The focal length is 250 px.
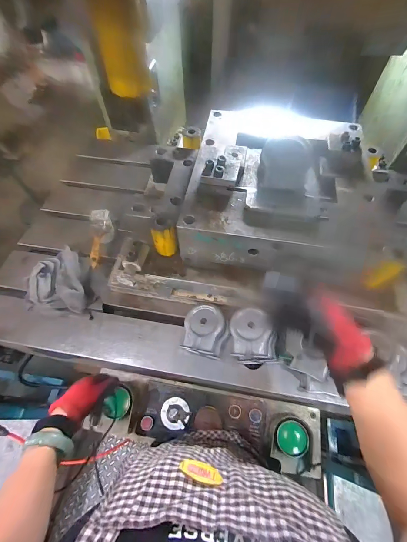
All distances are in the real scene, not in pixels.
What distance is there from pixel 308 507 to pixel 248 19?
160.6 centimetres

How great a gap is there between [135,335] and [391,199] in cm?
71.0

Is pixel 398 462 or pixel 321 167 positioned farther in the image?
pixel 321 167

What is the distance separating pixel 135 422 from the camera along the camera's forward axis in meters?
0.600

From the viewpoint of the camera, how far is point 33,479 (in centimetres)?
35.2

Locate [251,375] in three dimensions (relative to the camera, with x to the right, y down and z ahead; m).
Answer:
(0.118, 0.256, 0.624)

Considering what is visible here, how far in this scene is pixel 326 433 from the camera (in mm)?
889

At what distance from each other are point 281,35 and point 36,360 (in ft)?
5.634

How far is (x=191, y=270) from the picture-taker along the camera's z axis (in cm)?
58.7

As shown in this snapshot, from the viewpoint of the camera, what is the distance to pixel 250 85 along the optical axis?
4.334 feet

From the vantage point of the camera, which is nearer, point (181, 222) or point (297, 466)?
point (181, 222)

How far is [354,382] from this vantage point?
34.1 centimetres

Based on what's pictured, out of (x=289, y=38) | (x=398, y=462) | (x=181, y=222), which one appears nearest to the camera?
(x=398, y=462)

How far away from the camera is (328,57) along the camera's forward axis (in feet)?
3.521

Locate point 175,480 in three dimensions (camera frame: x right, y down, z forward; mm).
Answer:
(-29, 218, 264)

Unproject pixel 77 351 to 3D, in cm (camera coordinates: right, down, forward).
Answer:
(-32.2, 20.6, 64.8)

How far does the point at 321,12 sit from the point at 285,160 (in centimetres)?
103.2

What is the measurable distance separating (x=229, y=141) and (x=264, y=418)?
0.660 meters

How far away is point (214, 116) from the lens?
66.1cm

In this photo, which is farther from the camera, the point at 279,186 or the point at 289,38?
the point at 289,38

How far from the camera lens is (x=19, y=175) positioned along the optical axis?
1.850 metres

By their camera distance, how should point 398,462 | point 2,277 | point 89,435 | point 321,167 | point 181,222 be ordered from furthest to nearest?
point 2,277 → point 89,435 → point 321,167 → point 181,222 → point 398,462

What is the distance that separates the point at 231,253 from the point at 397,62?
1127mm
